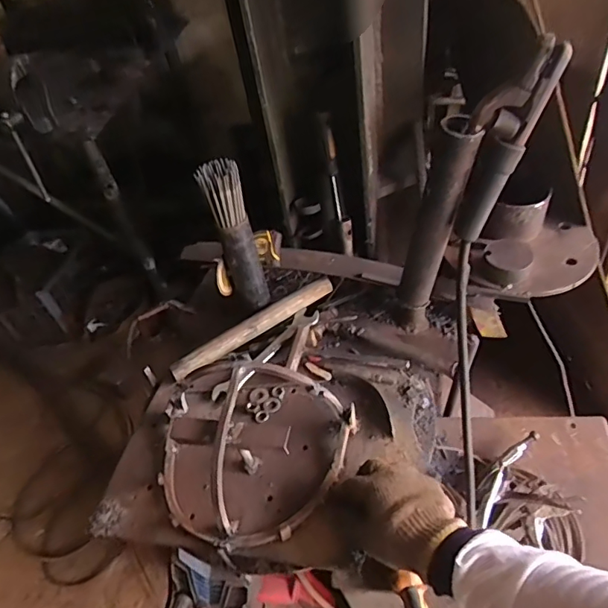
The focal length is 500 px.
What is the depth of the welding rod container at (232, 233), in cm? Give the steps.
Opposite edges: (212, 160), (264, 306)
Real size ≈ 23.6 cm
Size in pixels = √((264 - 212)² + (306 - 160)²) = 155 px
Depth = focal length × real size / size in pixels = 500 × 23.6 / 155 = 76.1 cm
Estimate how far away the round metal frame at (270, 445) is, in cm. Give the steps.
Opposite edges: (165, 431), (355, 431)
Real size ≈ 23.0 cm
Size in pixels = 355 - 165 = 190 px
Depth = focal length × real size / size in pixels = 500 × 23.0 / 190 = 60.5 cm
